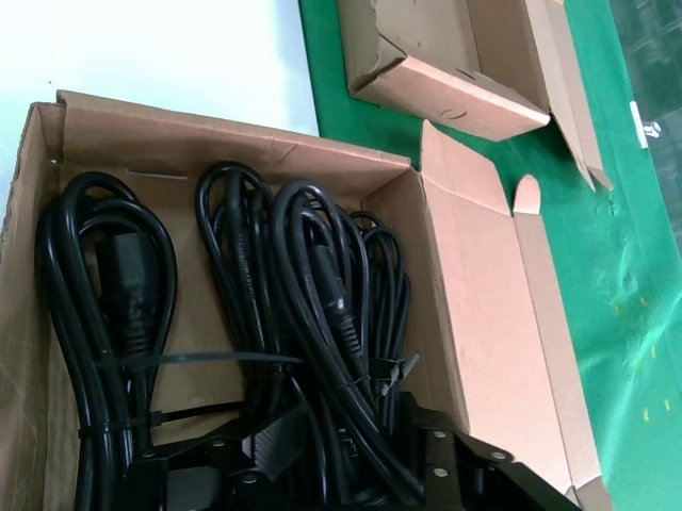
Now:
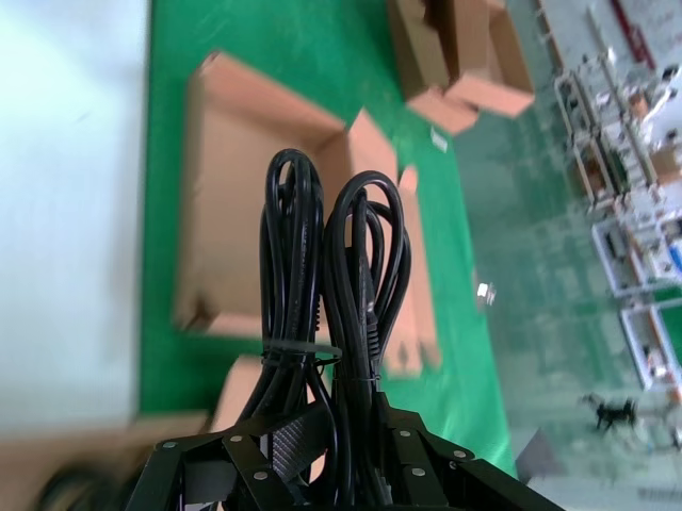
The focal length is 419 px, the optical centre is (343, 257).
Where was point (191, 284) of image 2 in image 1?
[374, 20]
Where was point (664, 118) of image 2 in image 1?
out of view
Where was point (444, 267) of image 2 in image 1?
[602, 94]
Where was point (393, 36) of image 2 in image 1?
out of view
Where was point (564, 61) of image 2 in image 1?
out of view
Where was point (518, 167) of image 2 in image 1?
[638, 48]
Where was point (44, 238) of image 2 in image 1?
out of view
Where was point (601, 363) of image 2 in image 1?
out of view
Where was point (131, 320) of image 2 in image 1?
[308, 81]
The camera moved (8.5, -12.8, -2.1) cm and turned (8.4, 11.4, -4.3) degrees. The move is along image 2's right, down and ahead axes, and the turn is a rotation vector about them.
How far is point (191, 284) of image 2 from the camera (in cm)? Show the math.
In image 1: (374, 20)
Lens distortion: small
Corrected for the turn = (374, 20) rotated by (-8.4, -11.4, 4.3) degrees = (305, 95)
Parallax in y = 95 − 284 = -189 px
Pixels from centre = 95 − 257 = -162 px
Depth = (focal length × move down − pixels from centre × move ahead) ÷ parallax = (419 × (-12.8) − (-162) × (-2.1)) ÷ (-189) = (-5363.2 − 340.2) ÷ (-189) = -5703.4 ÷ (-189) = 30.2 cm
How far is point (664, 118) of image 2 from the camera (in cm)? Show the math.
In image 1: out of view, so can't triangulate
Depth by eye ≈ 494.6 cm
